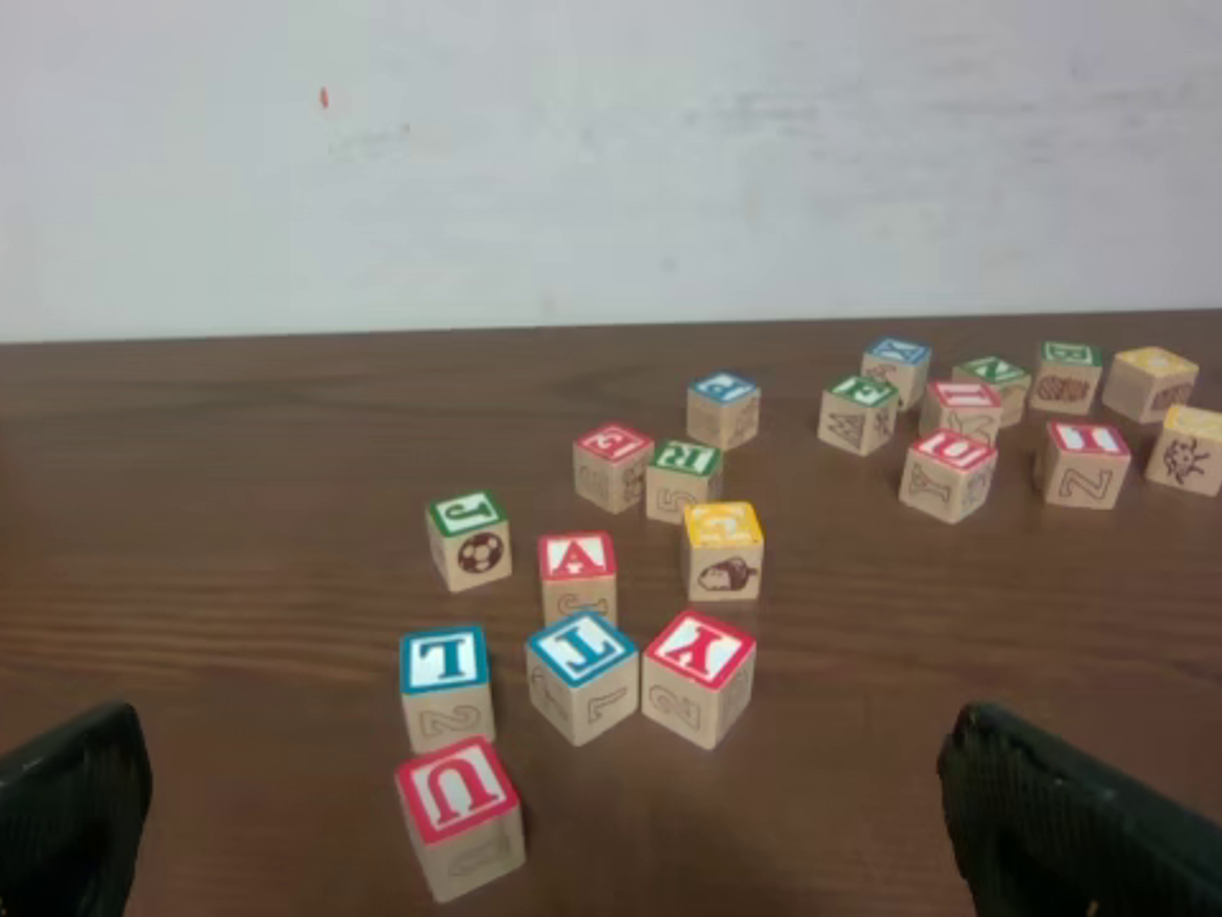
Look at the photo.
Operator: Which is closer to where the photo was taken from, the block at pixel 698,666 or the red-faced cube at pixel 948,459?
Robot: It looks like the block is nearer.
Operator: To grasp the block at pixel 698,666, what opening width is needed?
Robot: Roughly 4.0 centimetres.
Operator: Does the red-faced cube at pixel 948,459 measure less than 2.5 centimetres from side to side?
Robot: no
